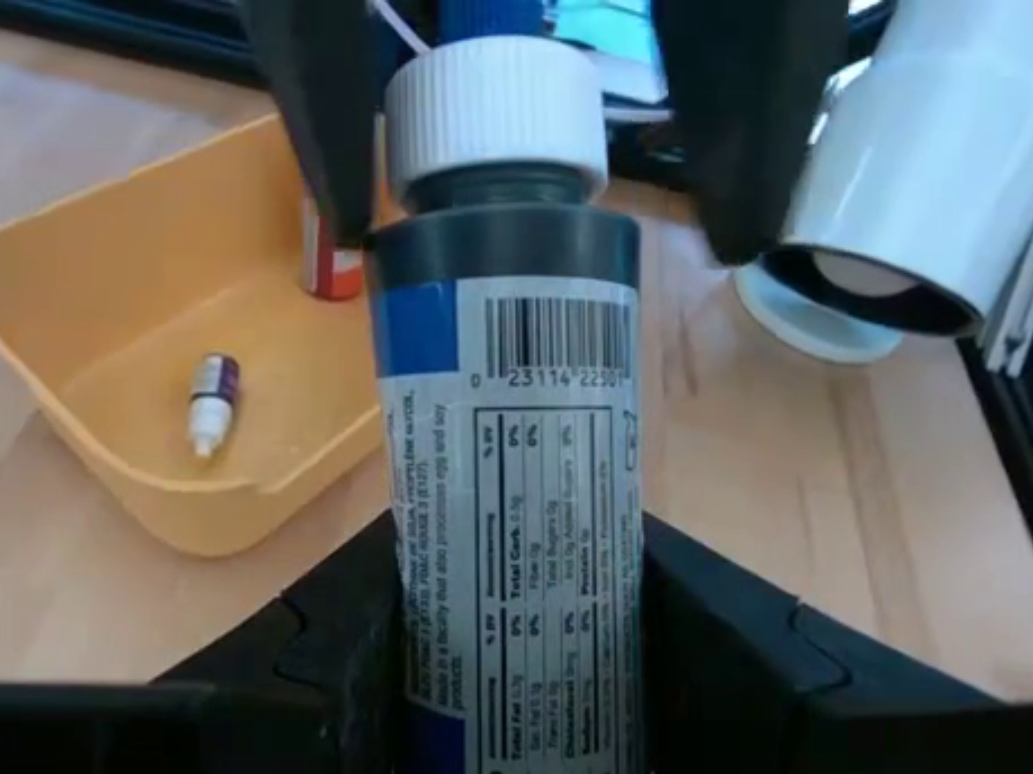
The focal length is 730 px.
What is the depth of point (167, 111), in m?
0.458
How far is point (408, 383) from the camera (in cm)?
8.6
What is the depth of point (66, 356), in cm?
31.4
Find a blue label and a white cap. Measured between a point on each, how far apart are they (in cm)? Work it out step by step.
Blue label: pixel (412, 311), depth ~ 8.5 cm
White cap: pixel (493, 100), depth ~ 8.4 cm
Difference in the image plane ~ 2.6 cm
Depth difference = 8.5 - 8.4 = 0.1 cm
Total distance = sqrt(difference in the image plane**2 + depth difference**2) = sqrt(2.6**2 + 0.1**2) = 2.6 cm
